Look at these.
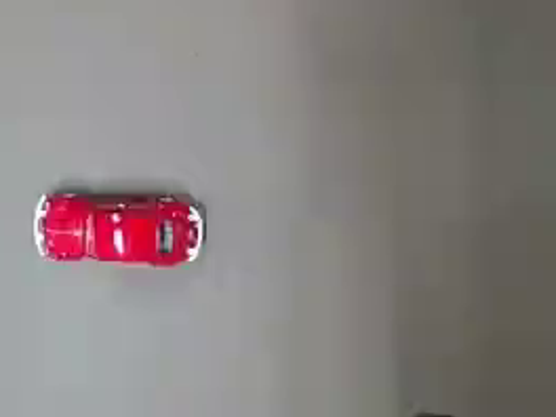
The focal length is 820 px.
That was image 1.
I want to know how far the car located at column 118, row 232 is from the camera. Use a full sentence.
The distance between the lens and the car located at column 118, row 232 is 55.6 centimetres.
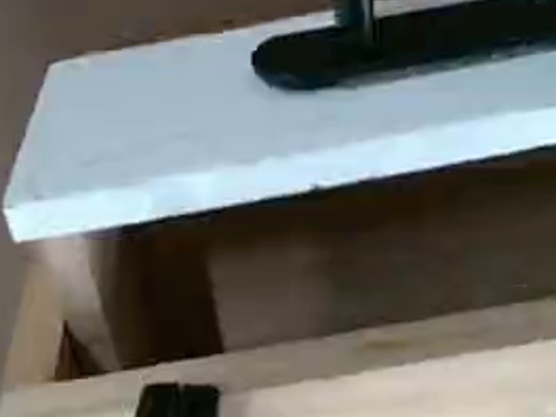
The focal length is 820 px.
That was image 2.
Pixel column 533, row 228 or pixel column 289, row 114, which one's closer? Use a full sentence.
From the camera's viewpoint, the closer of pixel column 289, row 114 and pixel column 533, row 228 is pixel column 289, row 114.
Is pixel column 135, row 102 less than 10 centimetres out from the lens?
no
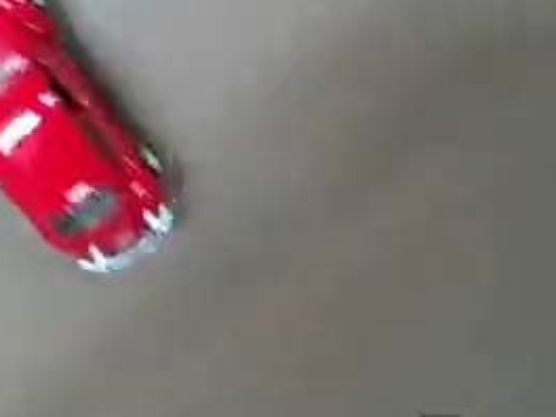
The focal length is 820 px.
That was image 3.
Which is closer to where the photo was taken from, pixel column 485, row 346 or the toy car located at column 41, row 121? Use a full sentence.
Out of pixel column 485, row 346 and the toy car located at column 41, row 121, closest to the camera is the toy car located at column 41, row 121.
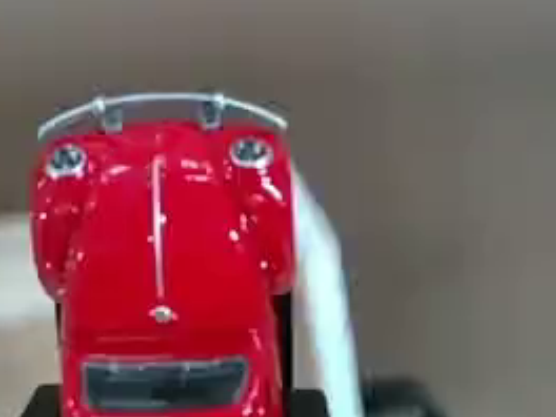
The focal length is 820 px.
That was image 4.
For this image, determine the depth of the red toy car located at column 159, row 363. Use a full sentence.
The camera sees the red toy car located at column 159, row 363 at a depth of 12.3 centimetres.
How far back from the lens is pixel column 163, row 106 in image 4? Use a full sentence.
The z-distance from the camera to pixel column 163, row 106 in image 4 is 15.1 centimetres.
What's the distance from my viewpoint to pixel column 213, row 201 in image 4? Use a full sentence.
From where the picture was taken, pixel column 213, row 201 in image 4 is about 12.8 centimetres away.
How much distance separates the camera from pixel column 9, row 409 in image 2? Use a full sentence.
The camera sees pixel column 9, row 409 in image 2 at a depth of 16.1 centimetres.
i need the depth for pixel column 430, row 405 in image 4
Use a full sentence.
Pixel column 430, row 405 in image 4 sits 45.4 centimetres from the camera.
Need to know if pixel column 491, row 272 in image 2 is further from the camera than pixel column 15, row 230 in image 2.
yes
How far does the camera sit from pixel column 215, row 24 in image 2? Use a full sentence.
The camera is separated from pixel column 215, row 24 in image 2 by 33.0 centimetres.
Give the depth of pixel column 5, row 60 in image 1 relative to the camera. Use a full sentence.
In camera coordinates, pixel column 5, row 60 in image 1 has a depth of 55.5 centimetres.
